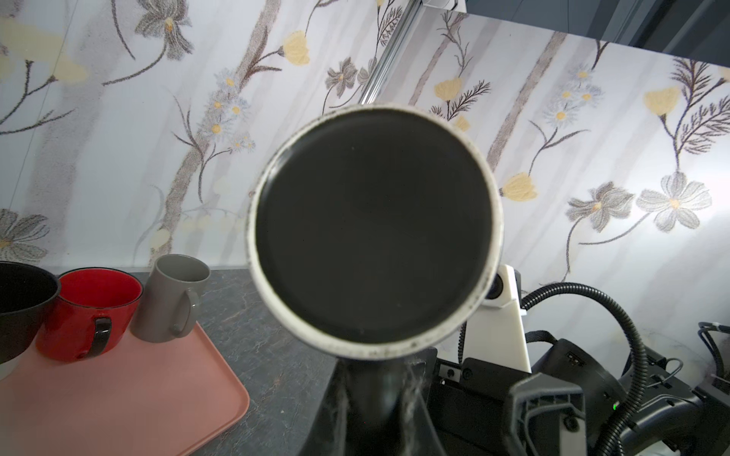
<question>Compute the depth of point <140, 85> in camera coordinates. Measure in cm. Roughly is fine. Spell it out.</question>
<answer>Forty-five centimetres</answer>
<question>Quick one: point <103, 273> or point <227, 299>, which is farther out from the camera?</question>
<answer>Point <227, 299></answer>
<question>What distance is there between point <181, 401> and point <161, 357>? Measure in cm. Roughly is fine. Spell it out.</question>
<answer>Eight centimetres</answer>
<question>Which has the larger distance to the camera, point <89, 418> or point <181, 401>?</question>
<answer>Point <181, 401></answer>
<question>Depth reading at point <651, 174>? Measure in cm. Roughly is fine. Spell it out.</question>
<answer>Fifty-four centimetres</answer>
<question>Give the 3D distance separating point <89, 418> and point <227, 299>. Measure in cm. Roughly is fine. Spell it out.</question>
<answer>Thirty centimetres</answer>
<question>Estimate the real-world distance between point <140, 85> and point <651, 174>. Measure in cm. Roughly is fine. Spell it out.</question>
<answer>One hundred two centimetres</answer>
<question>Is point <161, 357> more distant from the camera than 100 centimetres? Write 1 for yes and 0 for no.</question>
<answer>0</answer>
